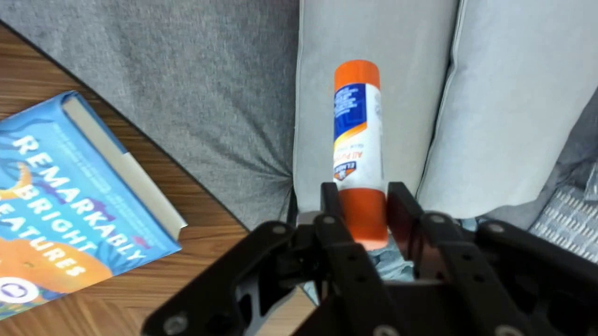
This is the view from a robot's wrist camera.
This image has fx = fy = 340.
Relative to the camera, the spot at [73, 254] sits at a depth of 0.30 metres.
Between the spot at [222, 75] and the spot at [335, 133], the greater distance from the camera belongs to the spot at [222, 75].
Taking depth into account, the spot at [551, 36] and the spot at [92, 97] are 0.64 metres apart.
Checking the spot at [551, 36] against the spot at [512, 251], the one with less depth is the spot at [512, 251].
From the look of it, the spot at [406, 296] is 0.09 metres from the camera.
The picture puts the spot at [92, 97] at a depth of 0.27 metres.
